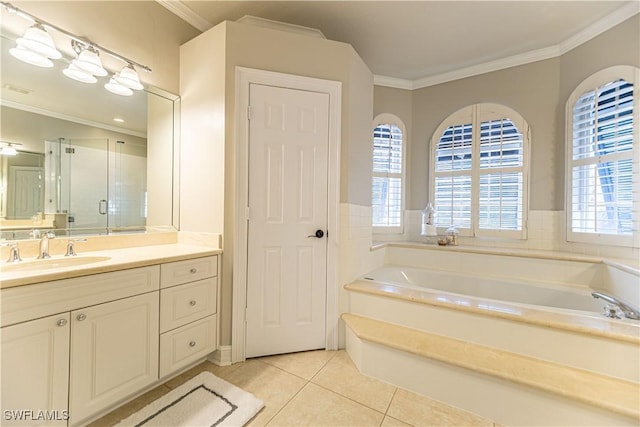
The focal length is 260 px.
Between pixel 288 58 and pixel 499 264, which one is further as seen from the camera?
pixel 499 264

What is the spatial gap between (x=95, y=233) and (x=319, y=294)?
1655mm

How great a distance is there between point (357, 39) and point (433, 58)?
94 centimetres

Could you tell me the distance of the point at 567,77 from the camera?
2.54m

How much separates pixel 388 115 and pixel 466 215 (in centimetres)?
155

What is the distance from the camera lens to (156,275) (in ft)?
5.10

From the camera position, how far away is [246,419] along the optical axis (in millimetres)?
1397

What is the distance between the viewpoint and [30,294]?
3.65 feet

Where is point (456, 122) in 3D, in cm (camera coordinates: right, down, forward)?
(164, -109, 310)

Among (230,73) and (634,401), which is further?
(230,73)

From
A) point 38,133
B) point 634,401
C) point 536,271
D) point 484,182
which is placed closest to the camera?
point 634,401

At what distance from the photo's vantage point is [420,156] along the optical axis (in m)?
3.32

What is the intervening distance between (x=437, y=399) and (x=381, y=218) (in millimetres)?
2018

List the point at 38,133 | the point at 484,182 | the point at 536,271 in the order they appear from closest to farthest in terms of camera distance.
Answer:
the point at 38,133, the point at 536,271, the point at 484,182

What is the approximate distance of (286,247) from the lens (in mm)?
2057

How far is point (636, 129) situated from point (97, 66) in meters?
3.90

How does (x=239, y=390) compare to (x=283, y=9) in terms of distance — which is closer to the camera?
(x=239, y=390)

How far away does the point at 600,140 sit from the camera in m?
2.24

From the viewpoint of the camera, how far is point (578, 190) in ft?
7.95

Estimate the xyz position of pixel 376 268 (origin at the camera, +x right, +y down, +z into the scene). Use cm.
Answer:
(61, 59, 279)

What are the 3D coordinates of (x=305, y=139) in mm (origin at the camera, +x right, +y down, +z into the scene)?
(-117, -598, 2082)

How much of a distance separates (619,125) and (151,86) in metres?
3.77

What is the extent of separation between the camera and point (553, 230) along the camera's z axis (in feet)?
8.73
